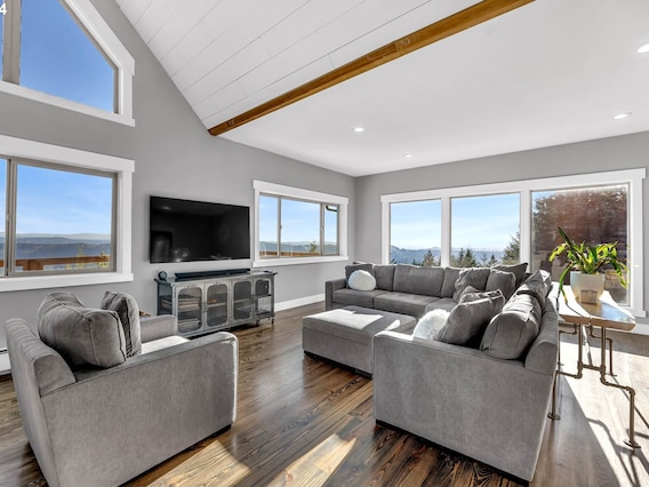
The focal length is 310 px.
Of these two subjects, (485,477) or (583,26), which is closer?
(485,477)

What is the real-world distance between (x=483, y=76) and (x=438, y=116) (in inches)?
32.9

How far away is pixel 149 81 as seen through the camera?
351cm

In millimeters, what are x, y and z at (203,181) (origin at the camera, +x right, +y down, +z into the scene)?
(-1616, -833, 4080)

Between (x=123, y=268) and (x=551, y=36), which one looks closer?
(x=551, y=36)

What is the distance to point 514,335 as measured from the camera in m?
1.54

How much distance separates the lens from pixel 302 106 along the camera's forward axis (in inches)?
134

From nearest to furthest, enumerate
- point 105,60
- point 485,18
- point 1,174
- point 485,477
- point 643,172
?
1. point 485,477
2. point 485,18
3. point 1,174
4. point 105,60
5. point 643,172

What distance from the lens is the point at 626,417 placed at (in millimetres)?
2123

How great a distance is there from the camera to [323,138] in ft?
14.4

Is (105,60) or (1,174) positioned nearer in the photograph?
(1,174)

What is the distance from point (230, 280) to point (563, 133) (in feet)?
15.6

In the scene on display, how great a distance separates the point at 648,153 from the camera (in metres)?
4.00

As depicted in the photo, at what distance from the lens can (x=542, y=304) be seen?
2.10 metres

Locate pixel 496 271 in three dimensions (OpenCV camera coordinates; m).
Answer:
(2.03, 0.33, 3.67)

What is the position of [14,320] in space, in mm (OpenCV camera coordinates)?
(-1772, 440, 1724)

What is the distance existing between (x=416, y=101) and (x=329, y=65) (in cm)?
105

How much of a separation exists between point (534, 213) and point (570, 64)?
9.15 ft

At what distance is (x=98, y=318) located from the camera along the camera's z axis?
139 centimetres

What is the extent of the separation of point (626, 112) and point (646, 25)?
1743 mm

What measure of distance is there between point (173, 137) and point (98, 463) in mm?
3385

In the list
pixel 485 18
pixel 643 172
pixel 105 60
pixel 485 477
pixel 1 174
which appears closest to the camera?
pixel 485 477

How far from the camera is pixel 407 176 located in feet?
20.0
